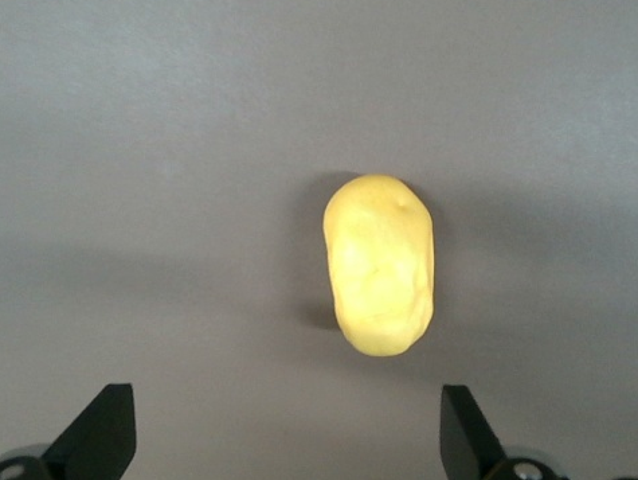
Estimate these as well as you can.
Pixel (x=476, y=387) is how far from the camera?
31.6 centimetres

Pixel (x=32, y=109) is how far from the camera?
29.8 centimetres

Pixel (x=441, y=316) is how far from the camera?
30.8 centimetres

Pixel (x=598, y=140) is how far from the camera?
28.3 centimetres

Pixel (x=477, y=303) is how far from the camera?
30.5 centimetres

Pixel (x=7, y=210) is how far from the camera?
31.1 centimetres

